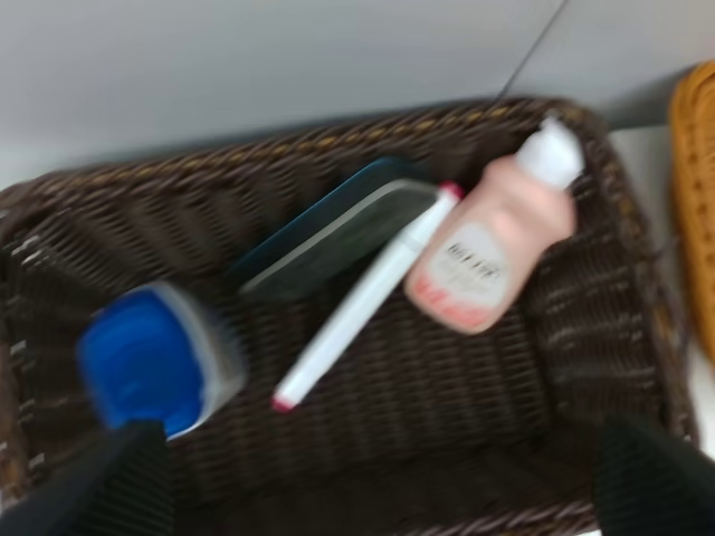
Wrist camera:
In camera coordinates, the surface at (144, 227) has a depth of 327 mm.
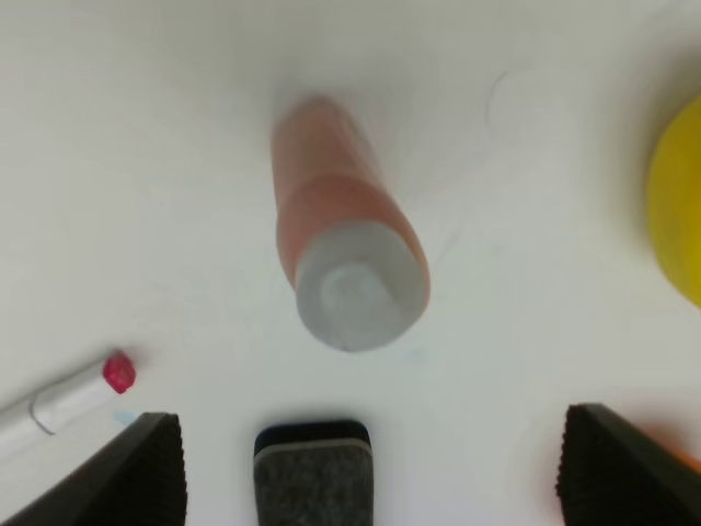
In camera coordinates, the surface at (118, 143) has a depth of 208 mm.
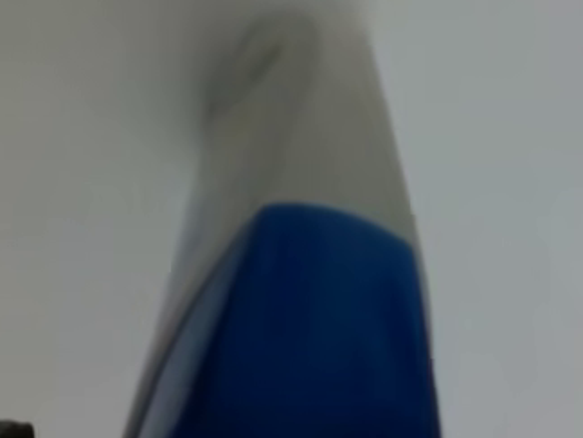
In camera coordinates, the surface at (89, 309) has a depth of 263 mm.
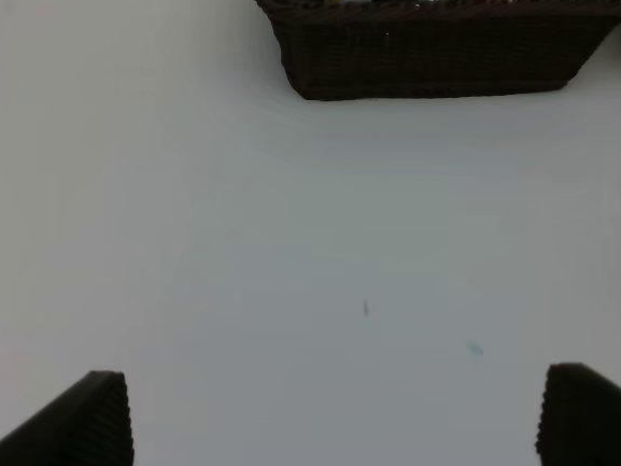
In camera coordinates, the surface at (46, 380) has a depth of 374 mm.
